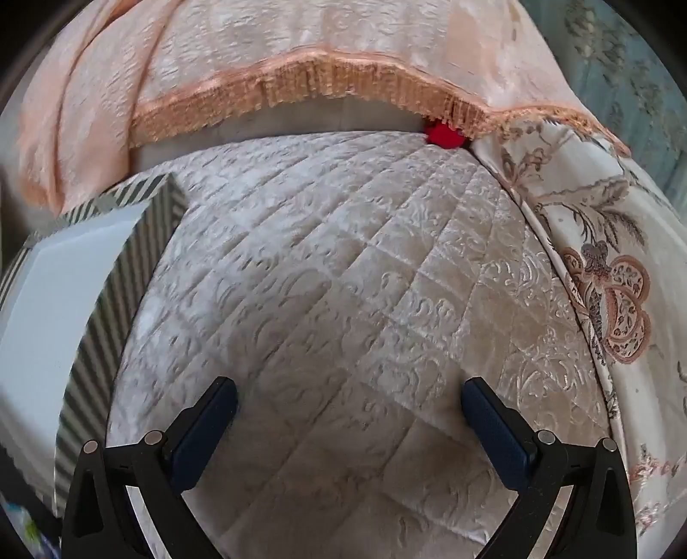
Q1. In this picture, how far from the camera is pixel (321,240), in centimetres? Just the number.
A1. 15.3

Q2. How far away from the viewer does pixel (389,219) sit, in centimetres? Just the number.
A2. 16.4

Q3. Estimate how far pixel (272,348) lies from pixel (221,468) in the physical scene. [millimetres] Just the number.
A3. 60

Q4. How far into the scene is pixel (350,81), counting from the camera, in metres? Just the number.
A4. 0.199

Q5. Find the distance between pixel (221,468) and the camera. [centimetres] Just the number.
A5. 8.8

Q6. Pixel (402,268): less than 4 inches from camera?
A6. No

